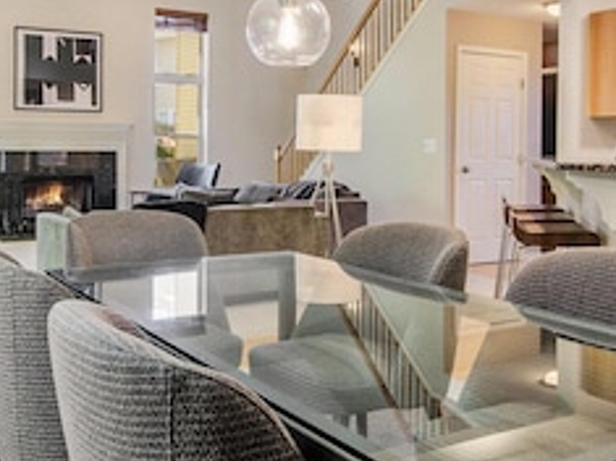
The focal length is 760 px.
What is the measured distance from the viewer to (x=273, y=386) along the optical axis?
150 centimetres

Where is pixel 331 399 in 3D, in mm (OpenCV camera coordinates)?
(42, 309, 1479)

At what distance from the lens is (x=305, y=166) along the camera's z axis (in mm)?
8895

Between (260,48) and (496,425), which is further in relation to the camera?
(260,48)

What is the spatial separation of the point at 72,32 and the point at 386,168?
388 centimetres

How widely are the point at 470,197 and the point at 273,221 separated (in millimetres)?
2607

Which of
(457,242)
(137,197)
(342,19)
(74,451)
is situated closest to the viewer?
(74,451)

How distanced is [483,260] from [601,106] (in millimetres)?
2339

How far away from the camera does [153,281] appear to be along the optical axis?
257 centimetres

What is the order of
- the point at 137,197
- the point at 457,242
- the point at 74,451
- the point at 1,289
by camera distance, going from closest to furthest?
1. the point at 74,451
2. the point at 1,289
3. the point at 457,242
4. the point at 137,197

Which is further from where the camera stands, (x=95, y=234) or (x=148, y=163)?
(x=148, y=163)

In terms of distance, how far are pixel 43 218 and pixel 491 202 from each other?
4.41 m

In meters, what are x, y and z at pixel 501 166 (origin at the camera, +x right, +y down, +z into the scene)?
(1.89, -0.66, 7.53)

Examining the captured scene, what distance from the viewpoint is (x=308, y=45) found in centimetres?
274

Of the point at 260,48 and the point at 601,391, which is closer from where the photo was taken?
the point at 601,391

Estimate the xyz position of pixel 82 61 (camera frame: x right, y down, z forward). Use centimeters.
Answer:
(-257, -194, 842)

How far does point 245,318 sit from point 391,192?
541cm

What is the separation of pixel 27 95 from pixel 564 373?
25.1 feet

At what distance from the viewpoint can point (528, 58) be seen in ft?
25.0

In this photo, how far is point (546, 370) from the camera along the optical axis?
1.69 meters

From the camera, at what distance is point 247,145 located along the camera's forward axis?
956 cm

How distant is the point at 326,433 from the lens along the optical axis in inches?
48.4

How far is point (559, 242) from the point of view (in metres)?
3.72
